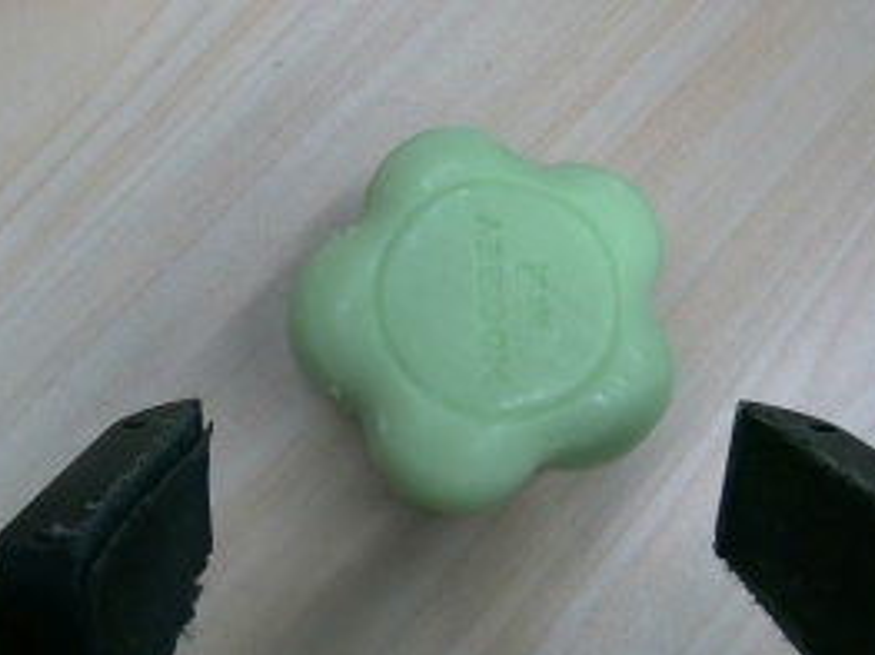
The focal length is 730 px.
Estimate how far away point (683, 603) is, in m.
0.142
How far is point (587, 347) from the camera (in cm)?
11.2
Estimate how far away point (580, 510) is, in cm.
14.4
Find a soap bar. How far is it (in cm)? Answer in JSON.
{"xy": [477, 337], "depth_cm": 11.1}
